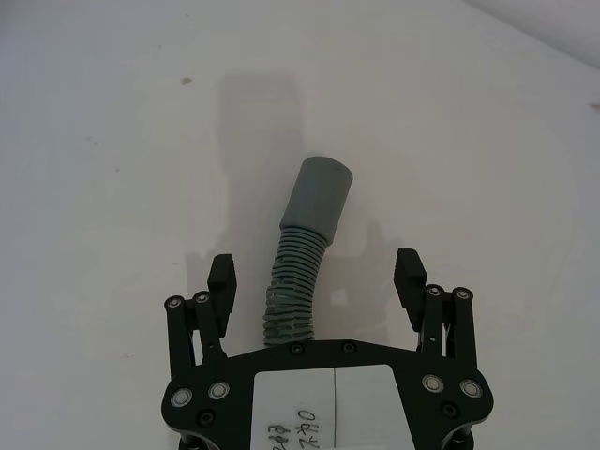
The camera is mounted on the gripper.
how far is the point at (521, 366) from the point at (555, 225) in real life
Report lengths in cm. -> 9.4 centimeters
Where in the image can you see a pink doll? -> This photo doesn't show any pink doll.
Find the distance between the point at (84, 292) and the camera. Report lengths in cm. -> 20.3 centimeters
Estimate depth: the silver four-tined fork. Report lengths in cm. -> I can't tell, because I don't see any silver four-tined fork.
